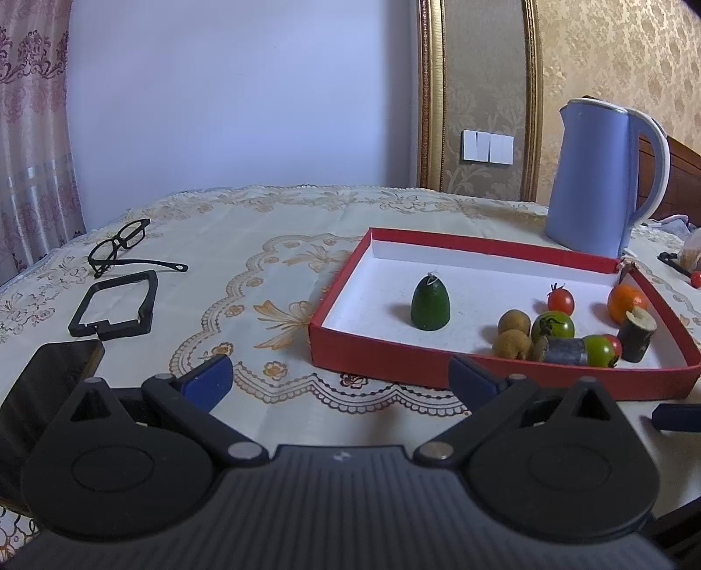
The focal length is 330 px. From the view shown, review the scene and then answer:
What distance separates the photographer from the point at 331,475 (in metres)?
0.054

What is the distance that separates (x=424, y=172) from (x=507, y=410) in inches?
34.64

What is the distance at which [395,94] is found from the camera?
852 millimetres

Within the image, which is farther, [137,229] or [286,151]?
[286,151]

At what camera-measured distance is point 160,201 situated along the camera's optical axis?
0.658m

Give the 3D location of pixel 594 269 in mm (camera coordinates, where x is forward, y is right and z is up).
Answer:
(288, 286, 8)

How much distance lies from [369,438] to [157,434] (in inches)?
4.93

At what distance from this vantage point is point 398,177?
38.01 inches

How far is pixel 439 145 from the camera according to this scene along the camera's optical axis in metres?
0.827

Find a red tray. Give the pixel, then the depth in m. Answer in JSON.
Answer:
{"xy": [394, 359], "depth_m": 0.184}

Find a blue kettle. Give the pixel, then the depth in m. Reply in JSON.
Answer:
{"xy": [600, 175], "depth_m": 0.332}

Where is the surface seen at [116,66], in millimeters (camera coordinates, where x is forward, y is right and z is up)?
(727, -757, 708)

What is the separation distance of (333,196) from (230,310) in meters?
0.397

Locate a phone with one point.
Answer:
(44, 386)

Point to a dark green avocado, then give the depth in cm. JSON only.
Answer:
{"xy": [430, 307], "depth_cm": 23.3}

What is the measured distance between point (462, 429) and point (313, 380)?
0.470 feet

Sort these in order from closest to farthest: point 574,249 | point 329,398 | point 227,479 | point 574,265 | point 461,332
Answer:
point 227,479 < point 329,398 < point 461,332 < point 574,265 < point 574,249

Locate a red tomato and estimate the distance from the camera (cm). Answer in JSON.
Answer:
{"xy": [561, 300], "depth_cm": 23.6}

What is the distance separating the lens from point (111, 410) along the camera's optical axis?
63 millimetres

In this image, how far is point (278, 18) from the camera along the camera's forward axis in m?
0.727

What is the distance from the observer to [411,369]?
0.604ft

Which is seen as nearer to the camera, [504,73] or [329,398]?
[329,398]
